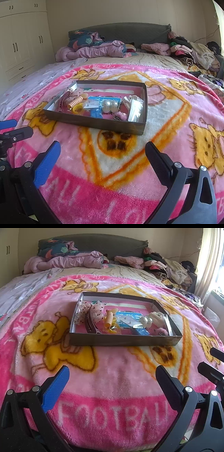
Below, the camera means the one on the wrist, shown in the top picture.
### Tell me how far into the scene the shallow grey cardboard box at column 97, row 123 sits, measured from the camera. I need it in centimeters. Just the number.
24.9

### What distance is the pink cartoon blanket at column 164, row 110 from the camera at in centimeters? Just the number.
30.5

### Which sits in front relative to the camera, pixel column 134, row 155 or pixel column 153, row 105?
pixel column 134, row 155

### Please report the distance between the lens and pixel column 123, row 190. I need it in centimeters. Just the number.
14.8

### pixel column 175, row 48 further from lens than pixel column 142, row 153
Return a boolean.
True

